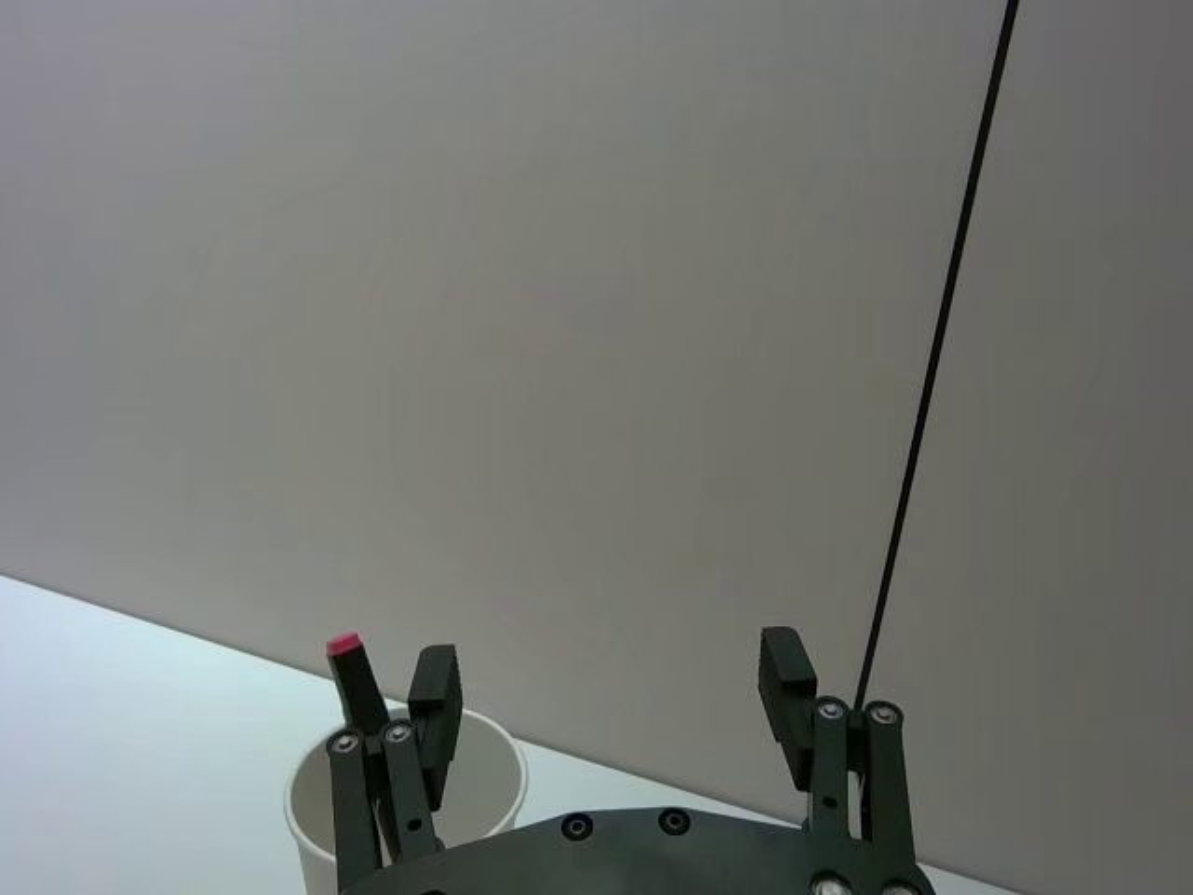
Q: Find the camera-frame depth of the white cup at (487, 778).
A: Approx. 30.3 cm
